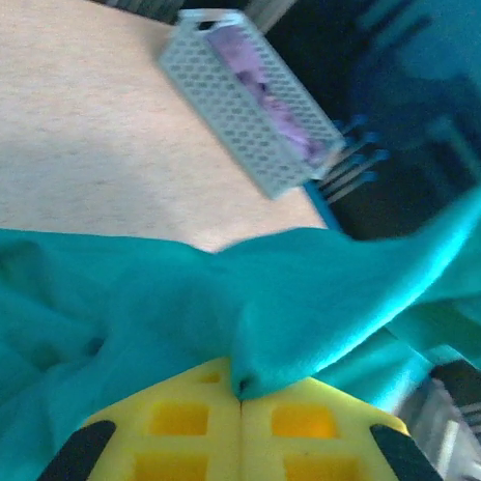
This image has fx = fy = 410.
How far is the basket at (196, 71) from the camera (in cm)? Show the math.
True size ≈ 28.6 cm
Edges: (179, 12), (314, 178)
Size in the image = √((314 − 179)² + (178 − 12)²) = 214 px
Distance from the camera = focal length × true size / size in the image = 410 × 28.6 / 214 = 54.8 cm
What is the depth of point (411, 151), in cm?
65.9
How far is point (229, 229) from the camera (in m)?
0.511
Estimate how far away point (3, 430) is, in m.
0.212
